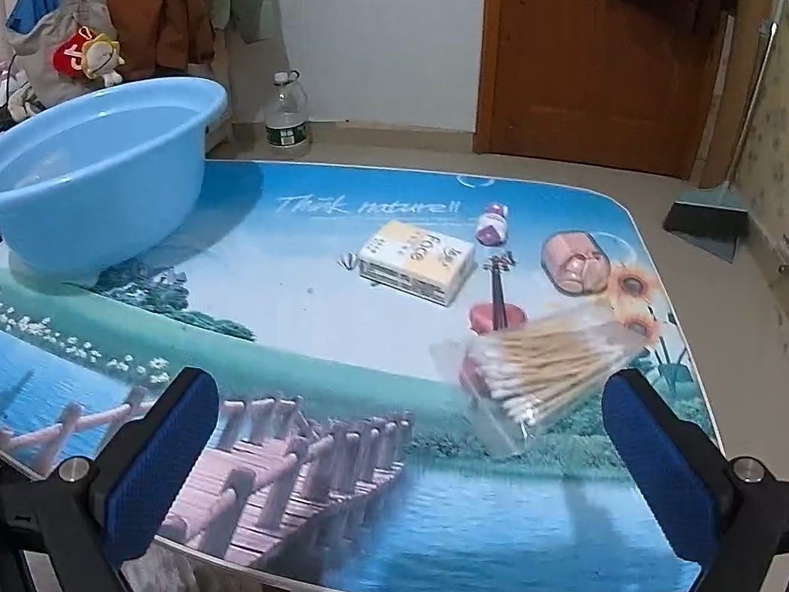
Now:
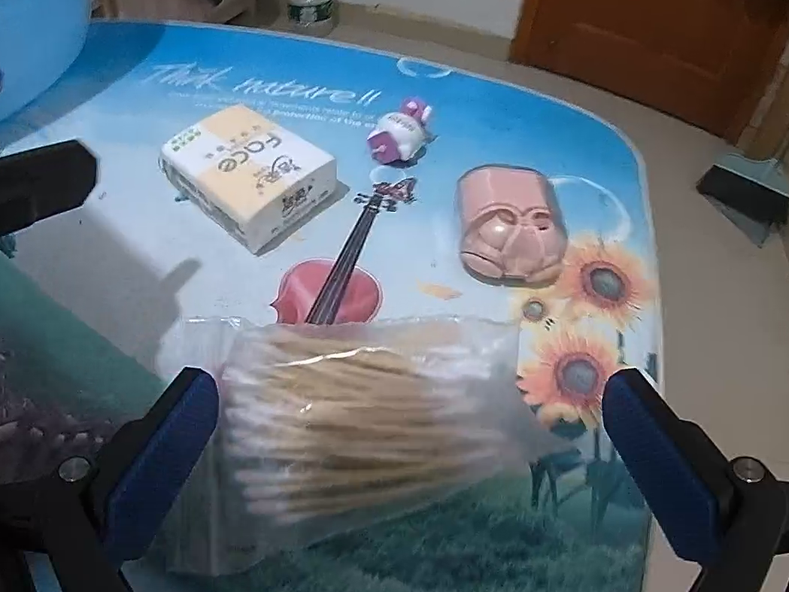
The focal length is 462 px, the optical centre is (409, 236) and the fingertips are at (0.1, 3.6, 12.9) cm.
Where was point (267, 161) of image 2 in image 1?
[439, 251]
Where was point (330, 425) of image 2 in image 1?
[543, 364]
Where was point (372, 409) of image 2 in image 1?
[558, 352]
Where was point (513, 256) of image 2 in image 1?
[587, 277]
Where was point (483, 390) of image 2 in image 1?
[604, 330]
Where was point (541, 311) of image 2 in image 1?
[606, 304]
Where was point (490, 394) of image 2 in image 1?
[608, 331]
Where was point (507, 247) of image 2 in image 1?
[583, 273]
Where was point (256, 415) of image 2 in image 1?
[508, 368]
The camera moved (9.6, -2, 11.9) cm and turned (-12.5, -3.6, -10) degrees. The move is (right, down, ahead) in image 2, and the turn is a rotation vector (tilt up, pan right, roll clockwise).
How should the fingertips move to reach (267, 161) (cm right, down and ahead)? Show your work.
In image 1: (439, 251)
Lens distortion: small
Without the rotation = (439, 251) rotated by (12.5, 3.6, 10) degrees = (475, 157)
Shift in x = 475 - 267 = 208 px
Pixels from centre = 475 - 409 = 66 px
Depth = (focal length * move right - pixels from centre * move ahead) / shift = (462 * 9.6 - 66 * 11.9) / 208 = (4435.2 - 785.4) / 208 = 3649.8 / 208 = 17.5 cm
Right of the camera ~ -5.7 cm
Down from the camera ~ -3.0 cm
From the fingertips = (right, down, depth) - fingertips = (-5.7, -3.0, 17.5) - (0.1, 3.6, 12.9) = (-5.8, -6.6, 4.6) cm
Would the fingertips close on that exact spot? no
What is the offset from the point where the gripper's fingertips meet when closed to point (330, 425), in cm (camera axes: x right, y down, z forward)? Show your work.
In image 1: (543, 364)
Lens distortion: too large to triangulate
Depth by eye ~ 11.0 cm
Right of the camera ~ -2.0 cm
Down from the camera ~ 4.8 cm
From the fingertips = (right, down, depth) - fingertips = (-2.0, 4.8, 11.0) - (0.1, 3.6, 12.9) = (-2.1, 1.2, -1.9) cm
Would the fingertips close on that exact spot? maybe
